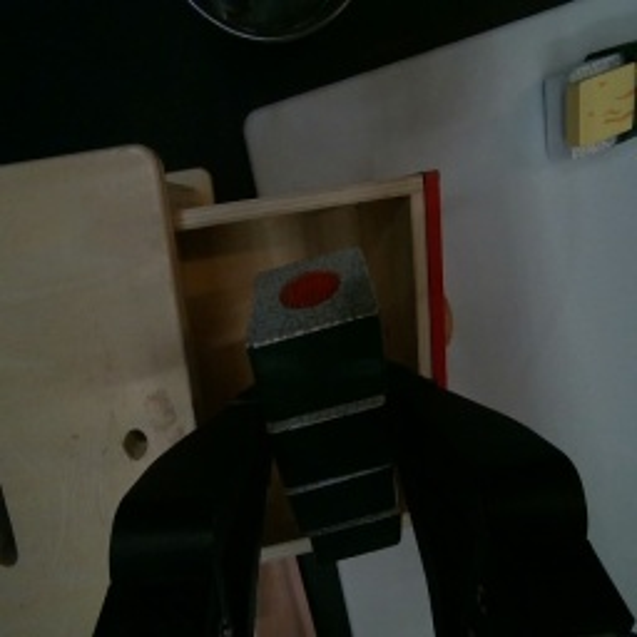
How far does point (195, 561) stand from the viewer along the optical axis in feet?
0.227

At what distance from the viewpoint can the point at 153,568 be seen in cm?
6.9

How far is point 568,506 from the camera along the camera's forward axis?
2.82 inches

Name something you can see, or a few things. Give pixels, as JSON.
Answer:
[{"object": "light-wood cabinet", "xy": [88, 324]}, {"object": "green sushi roll", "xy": [314, 299]}]
